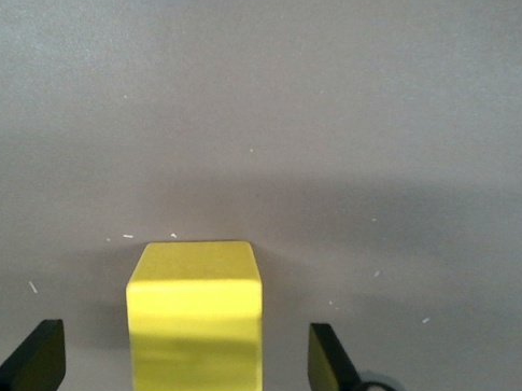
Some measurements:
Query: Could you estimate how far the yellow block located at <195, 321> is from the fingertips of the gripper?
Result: Approximately 1.1 centimetres.
